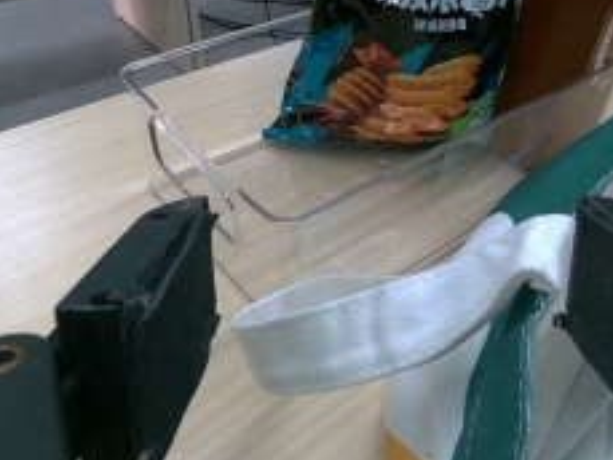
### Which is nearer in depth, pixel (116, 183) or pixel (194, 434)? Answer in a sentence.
Between pixel (116, 183) and pixel (194, 434), the one that comes first in depth is pixel (194, 434).

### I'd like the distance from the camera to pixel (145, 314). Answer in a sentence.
The z-distance from the camera to pixel (145, 314) is 7.2cm.

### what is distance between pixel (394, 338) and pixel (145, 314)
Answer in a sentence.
The estimated distance from pixel (145, 314) to pixel (394, 338) is 9.5cm.

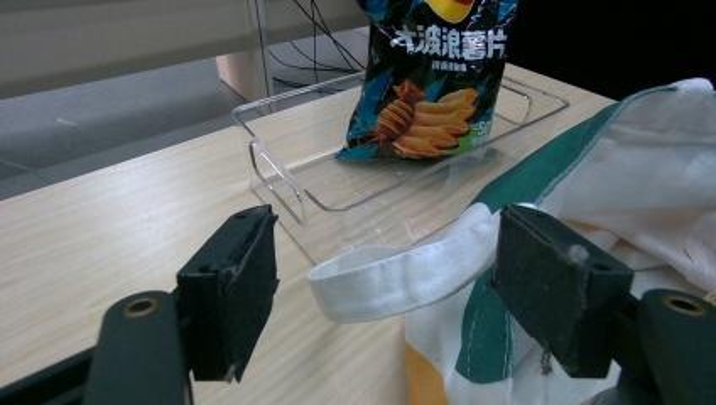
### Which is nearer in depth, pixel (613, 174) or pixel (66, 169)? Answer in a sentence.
Between pixel (613, 174) and pixel (66, 169), the one that comes first in depth is pixel (613, 174).

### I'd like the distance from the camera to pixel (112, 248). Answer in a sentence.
The z-distance from the camera to pixel (112, 248) is 28.4cm.

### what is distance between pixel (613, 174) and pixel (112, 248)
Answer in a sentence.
The estimated distance from pixel (112, 248) to pixel (613, 174) is 36.9cm.

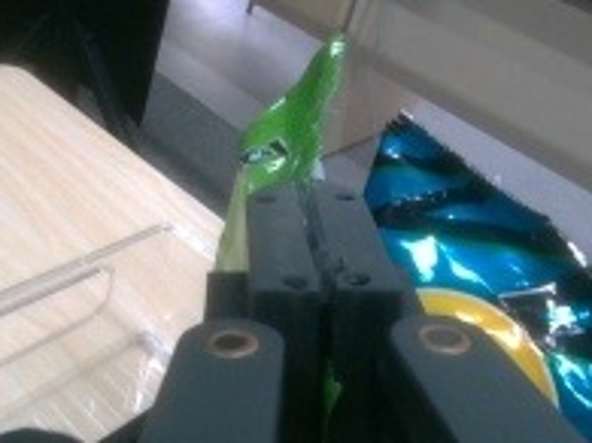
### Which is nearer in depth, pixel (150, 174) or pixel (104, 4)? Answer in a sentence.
Between pixel (150, 174) and pixel (104, 4), the one that comes first in depth is pixel (150, 174).

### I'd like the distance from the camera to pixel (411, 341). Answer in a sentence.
The z-distance from the camera to pixel (411, 341) is 7.2cm.

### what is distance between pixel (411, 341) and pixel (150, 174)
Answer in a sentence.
The estimated distance from pixel (150, 174) to pixel (411, 341) is 42.3cm.

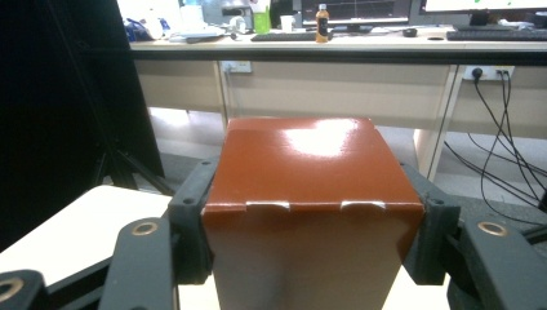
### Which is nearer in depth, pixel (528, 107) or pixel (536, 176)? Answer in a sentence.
Between pixel (528, 107) and pixel (536, 176), the one that comes first in depth is pixel (528, 107).

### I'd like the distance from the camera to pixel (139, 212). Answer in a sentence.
The z-distance from the camera to pixel (139, 212) is 51.6cm.

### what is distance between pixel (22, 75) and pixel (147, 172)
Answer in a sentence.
The estimated distance from pixel (147, 172) to pixel (22, 75) is 62.0cm.

